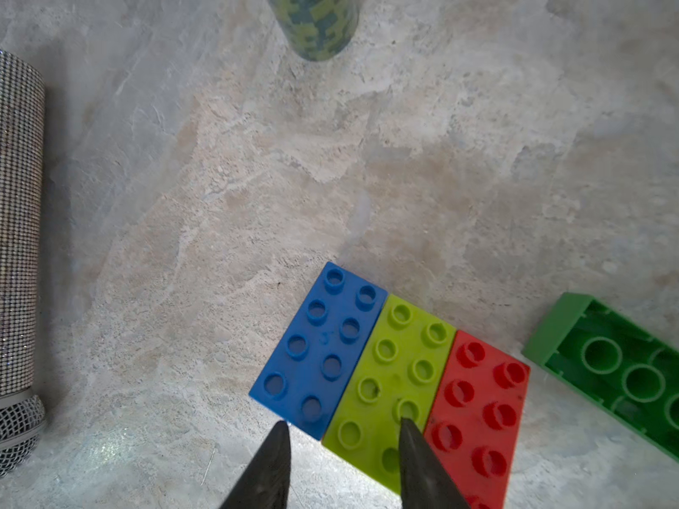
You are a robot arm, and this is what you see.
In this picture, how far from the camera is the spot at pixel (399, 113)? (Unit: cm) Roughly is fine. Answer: 15
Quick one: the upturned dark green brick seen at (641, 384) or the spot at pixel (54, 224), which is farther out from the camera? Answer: spot at pixel (54, 224)
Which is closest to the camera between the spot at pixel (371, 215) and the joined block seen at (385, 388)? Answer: joined block seen at (385, 388)
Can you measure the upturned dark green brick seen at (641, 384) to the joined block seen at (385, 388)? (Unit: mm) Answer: 91
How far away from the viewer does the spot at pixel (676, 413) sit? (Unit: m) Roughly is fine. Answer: 0.10
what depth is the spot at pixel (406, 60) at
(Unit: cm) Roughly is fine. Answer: 15
